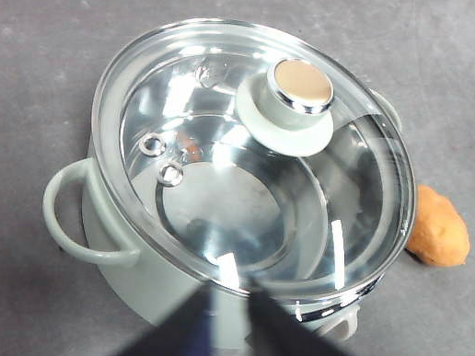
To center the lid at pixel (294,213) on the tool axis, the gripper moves 6.2 cm to the right and 7.9 cm down.
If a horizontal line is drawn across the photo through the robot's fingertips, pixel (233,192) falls above it.
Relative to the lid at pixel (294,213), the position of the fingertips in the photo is lower.
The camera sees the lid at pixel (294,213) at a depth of 40.8 cm.
